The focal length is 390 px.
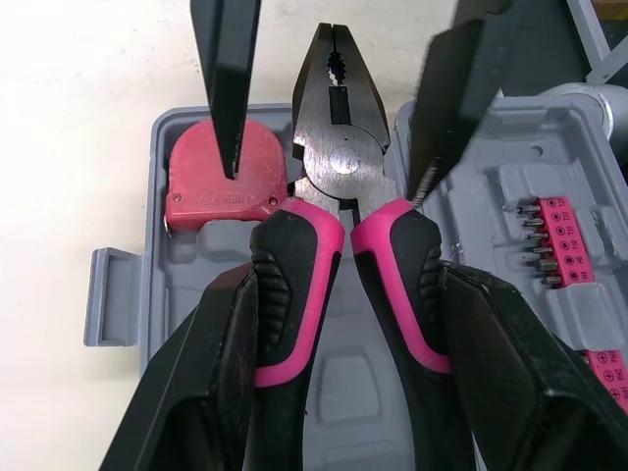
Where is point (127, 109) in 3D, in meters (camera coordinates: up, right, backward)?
(0.075, -0.111, -0.227)

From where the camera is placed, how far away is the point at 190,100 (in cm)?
23.1

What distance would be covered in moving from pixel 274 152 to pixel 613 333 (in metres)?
0.181

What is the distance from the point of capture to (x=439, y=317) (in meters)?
0.084

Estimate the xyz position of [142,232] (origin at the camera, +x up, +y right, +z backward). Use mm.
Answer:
(2, -89, -199)

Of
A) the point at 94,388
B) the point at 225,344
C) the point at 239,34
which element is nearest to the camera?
the point at 225,344

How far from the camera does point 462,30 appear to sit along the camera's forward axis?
0.096 m

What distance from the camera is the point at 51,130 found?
219mm

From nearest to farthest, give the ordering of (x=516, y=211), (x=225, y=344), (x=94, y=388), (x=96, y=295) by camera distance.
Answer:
(x=225, y=344)
(x=96, y=295)
(x=94, y=388)
(x=516, y=211)

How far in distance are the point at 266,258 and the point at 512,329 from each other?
50 mm

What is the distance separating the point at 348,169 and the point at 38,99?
224 millimetres

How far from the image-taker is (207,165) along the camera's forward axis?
0.188 metres

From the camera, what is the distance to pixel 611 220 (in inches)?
7.81

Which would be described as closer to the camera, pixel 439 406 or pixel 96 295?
pixel 439 406

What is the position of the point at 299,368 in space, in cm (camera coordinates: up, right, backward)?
(-2.7, -0.3, -7.9)

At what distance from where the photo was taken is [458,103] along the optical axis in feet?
0.322

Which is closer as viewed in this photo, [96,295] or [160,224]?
[96,295]

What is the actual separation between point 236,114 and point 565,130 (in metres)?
0.208

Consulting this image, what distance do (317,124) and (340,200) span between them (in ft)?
0.070

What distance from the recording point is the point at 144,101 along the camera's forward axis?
229 millimetres

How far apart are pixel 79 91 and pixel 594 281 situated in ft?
0.987

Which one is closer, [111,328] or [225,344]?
[225,344]

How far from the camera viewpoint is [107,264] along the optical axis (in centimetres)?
15.5
